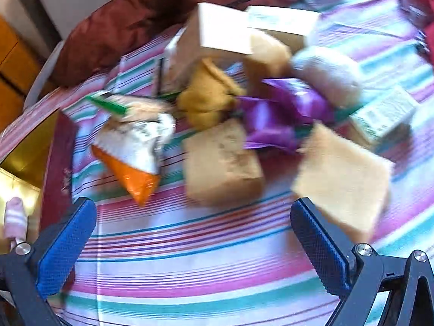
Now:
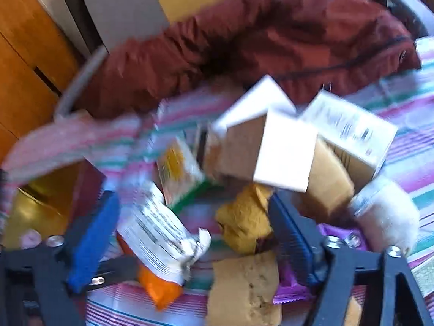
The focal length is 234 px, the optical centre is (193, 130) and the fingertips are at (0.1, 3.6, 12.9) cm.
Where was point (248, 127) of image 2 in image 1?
[191, 23]
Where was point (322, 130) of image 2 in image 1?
[256, 24]
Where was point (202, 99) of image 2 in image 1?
[157, 43]
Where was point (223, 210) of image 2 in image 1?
[182, 95]
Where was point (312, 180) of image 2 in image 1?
[253, 51]
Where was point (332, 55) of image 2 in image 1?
out of view
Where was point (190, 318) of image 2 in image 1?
[175, 212]
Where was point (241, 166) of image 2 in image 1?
[190, 50]
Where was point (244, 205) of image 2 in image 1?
[200, 83]
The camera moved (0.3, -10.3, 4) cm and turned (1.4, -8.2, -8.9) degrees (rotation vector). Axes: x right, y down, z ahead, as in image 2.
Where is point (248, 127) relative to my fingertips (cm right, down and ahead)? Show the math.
Match in image 1: (191, 23)
Lens distortion: too large to triangulate
Estimated depth ~ 19.1 cm
Right of the camera = (x - centre x) * depth / focal length = (248 - 193) * 19.1 / 234 = 4.5 cm
Down from the camera = (y - centre y) * depth / focal length = (127 - 130) * 19.1 / 234 = -0.2 cm
From the fingertips = (right, down, depth) - fingertips = (4.5, -0.2, 19.1) - (0.1, 3.6, 12.9) = (4.4, -3.8, 6.2) cm
Between the fingers? no
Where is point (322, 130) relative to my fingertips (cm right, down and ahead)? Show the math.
Match in image 1: (256, 24)
Lens distortion: too large to triangulate
Estimated depth ~ 19.7 cm
Right of the camera ~ 12.3 cm
Down from the camera ~ 0.1 cm
From the fingertips = (right, down, depth) - fingertips = (12.3, 0.1, 19.7) - (0.1, 3.6, 12.9) = (12.2, -3.5, 6.8) cm
Between the fingers? no
